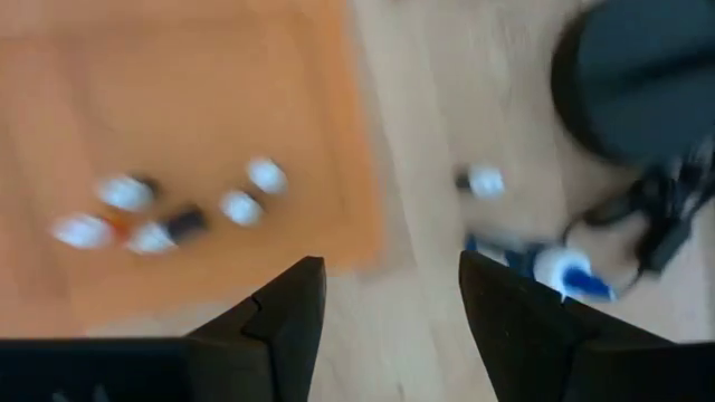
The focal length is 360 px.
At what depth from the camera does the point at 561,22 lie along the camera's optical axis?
306 mm

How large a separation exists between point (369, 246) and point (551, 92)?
20.5cm

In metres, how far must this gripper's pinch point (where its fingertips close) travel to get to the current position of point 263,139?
0.180

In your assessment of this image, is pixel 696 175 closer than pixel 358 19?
No

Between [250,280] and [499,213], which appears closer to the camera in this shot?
[250,280]

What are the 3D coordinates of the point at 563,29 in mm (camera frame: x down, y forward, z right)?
(-148, 307, 176)

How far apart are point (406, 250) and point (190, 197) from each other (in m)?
0.165

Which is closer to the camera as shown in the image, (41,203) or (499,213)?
(41,203)

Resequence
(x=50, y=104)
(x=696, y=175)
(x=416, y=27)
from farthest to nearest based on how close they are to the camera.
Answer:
(x=696, y=175)
(x=416, y=27)
(x=50, y=104)

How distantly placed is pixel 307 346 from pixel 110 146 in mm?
227

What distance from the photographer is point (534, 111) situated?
307mm

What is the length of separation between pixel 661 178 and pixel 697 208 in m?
0.053

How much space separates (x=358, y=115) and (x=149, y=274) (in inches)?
7.29

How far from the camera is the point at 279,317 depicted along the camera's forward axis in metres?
0.065

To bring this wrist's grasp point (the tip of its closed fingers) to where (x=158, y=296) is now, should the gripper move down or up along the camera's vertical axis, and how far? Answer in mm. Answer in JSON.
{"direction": "down", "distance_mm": 47}

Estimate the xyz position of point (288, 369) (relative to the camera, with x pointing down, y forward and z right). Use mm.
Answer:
(31, 67, -13)

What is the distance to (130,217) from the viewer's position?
24.2 centimetres

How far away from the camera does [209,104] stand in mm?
248

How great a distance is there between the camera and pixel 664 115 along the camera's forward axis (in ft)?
1.012

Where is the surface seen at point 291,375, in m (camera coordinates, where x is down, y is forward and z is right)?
(0.033, 0.069, -0.013)

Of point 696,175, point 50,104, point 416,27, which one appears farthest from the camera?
point 696,175

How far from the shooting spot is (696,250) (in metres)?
0.357

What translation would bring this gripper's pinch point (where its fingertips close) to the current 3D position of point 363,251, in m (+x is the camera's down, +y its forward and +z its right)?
(0.020, 0.173, -0.006)

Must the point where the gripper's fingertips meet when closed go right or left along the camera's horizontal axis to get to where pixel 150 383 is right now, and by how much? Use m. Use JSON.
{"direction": "left", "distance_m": 0.031}

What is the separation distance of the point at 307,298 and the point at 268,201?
0.193m

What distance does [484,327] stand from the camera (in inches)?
3.50

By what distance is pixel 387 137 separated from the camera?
27.9cm
